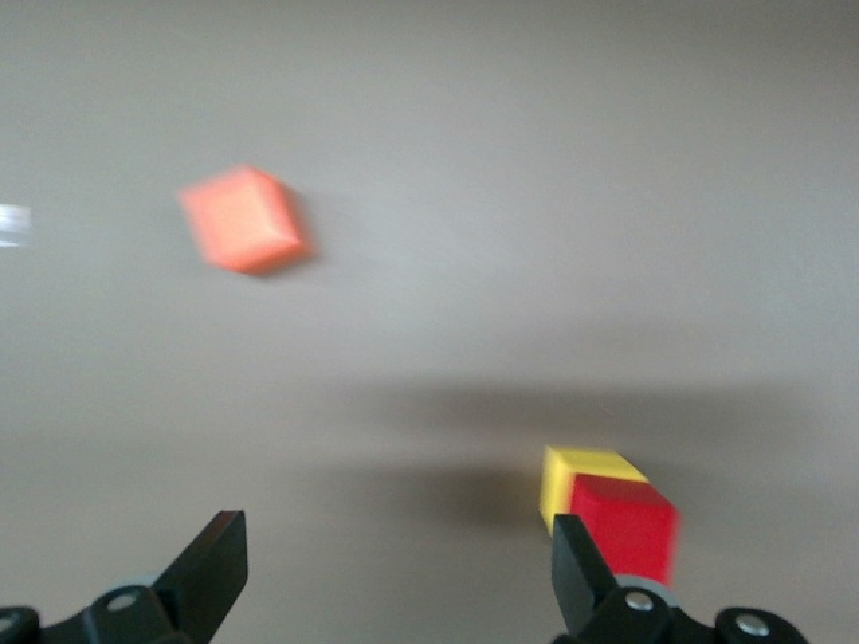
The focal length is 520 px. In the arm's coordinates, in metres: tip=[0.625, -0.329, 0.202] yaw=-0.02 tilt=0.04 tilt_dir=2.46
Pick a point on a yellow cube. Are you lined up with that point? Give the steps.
Yellow cube: at (576, 467)
Where the gripper would land: (427, 396)
Offset right in the picture ≈ 0.097 m
Offset up in the picture ≈ -0.040 m
Picture right, in the arm's axes = (cos(yaw), sin(yaw)) = (cos(-0.02), sin(-0.02)) = (1.000, -0.020)
Picture up, in the arm's axes = (-sin(yaw), cos(yaw)) = (0.020, 1.000)
Move = offset right · picture right + offset up · picture up = 0.097 · (1.000, -0.020) + (-0.040) · (0.020, 1.000) = (0.096, -0.042) m
Goal = tip + move = (0.625, -0.329) + (0.096, -0.042) = (0.721, -0.371) m
Length of the move = √(0.096² + (-0.042)²) = 0.105 m
Lined up (within 0.02 m)? 0.105 ≥ 0.02, so no
